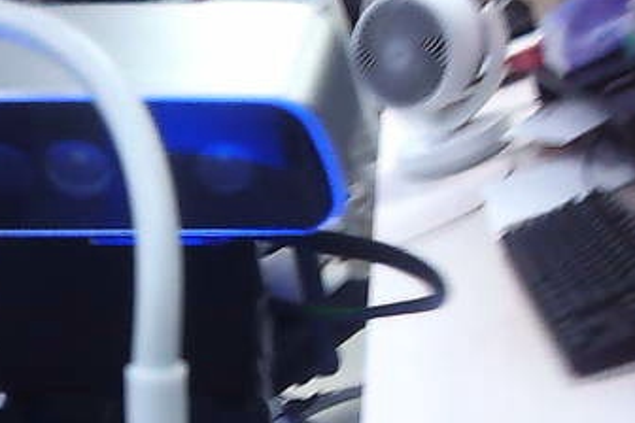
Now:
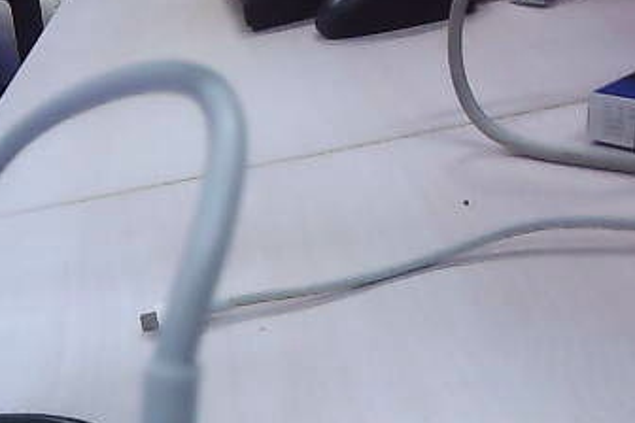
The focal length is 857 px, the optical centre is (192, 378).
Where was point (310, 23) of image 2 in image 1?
[634, 372]
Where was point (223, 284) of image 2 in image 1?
out of view
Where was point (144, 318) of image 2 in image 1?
out of view
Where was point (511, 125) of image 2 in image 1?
out of view
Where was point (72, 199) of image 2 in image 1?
out of view
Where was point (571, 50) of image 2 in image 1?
out of view
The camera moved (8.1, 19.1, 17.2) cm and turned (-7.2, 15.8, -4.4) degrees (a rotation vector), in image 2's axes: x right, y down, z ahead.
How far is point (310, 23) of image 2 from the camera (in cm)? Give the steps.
Same point in image 1: (634, 372)
Lens distortion: small
Corrected for the turn = (634, 372) rotated by (7.2, -15.8, 4.4) degrees = (371, 291)
Shift in y = 291 − 23 = 268 px
Pixels from centre = 291 − 378 = -87 px
Depth = (focal length × move down − pixels from centre × move ahead) / shift = (857 × 19.1 − (-87) × 17.2) / 268 = (16368.7 − (-1496.4)) / 268 = 17865.1 / 268 = 66.7 cm
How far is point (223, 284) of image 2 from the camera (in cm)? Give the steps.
Same point in image 1: out of view, so can't triangulate
Depth ≈ 36.2 cm
